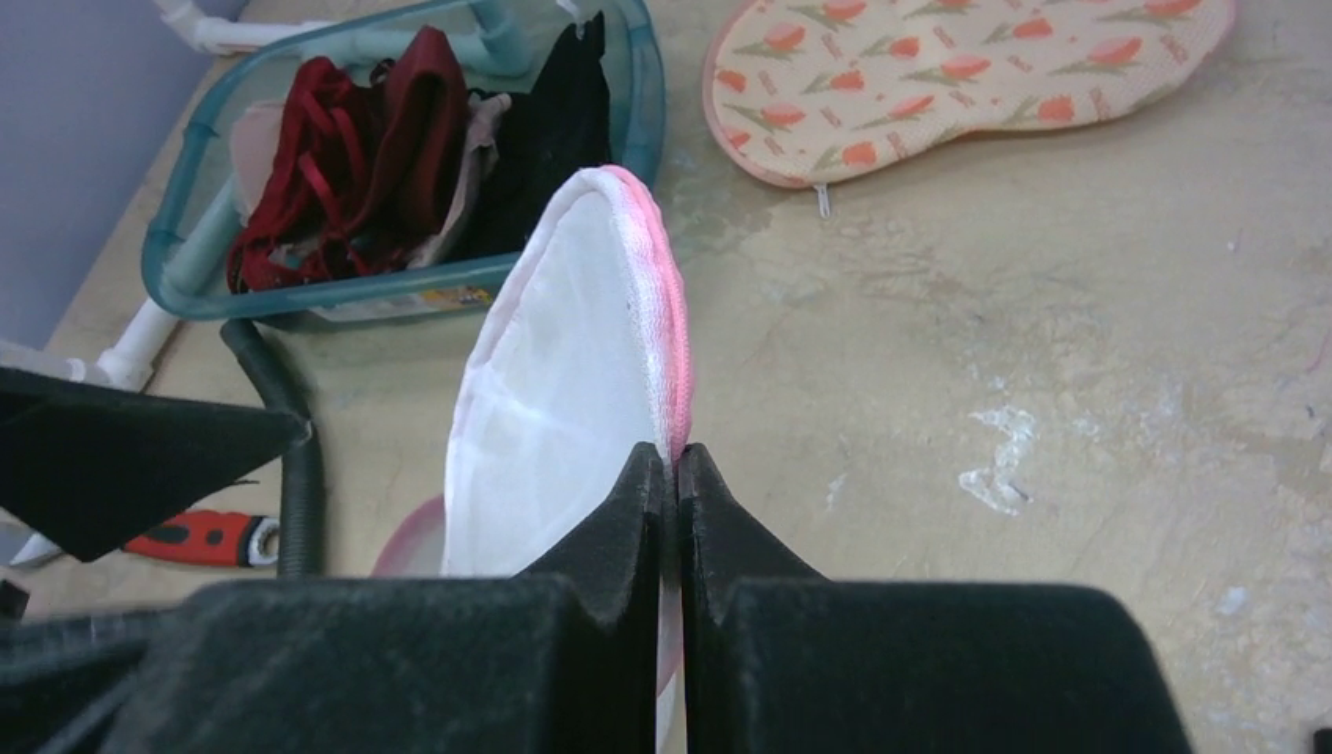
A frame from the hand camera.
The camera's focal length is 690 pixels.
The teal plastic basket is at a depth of 52.9 cm.
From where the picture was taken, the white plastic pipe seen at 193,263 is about 48.2 cm away.
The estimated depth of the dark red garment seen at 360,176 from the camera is 42.6 cm.
